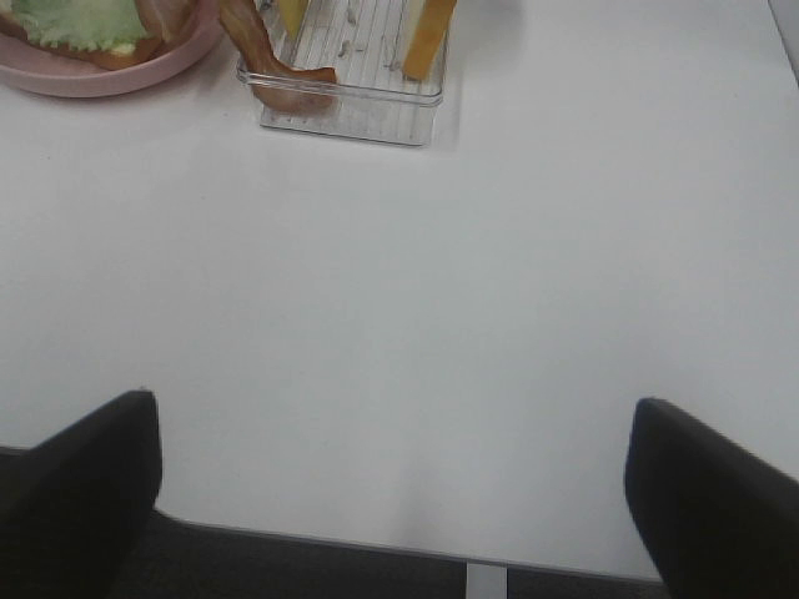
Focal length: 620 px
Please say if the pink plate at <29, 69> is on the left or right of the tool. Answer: left
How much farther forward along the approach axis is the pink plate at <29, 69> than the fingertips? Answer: 0.362 m
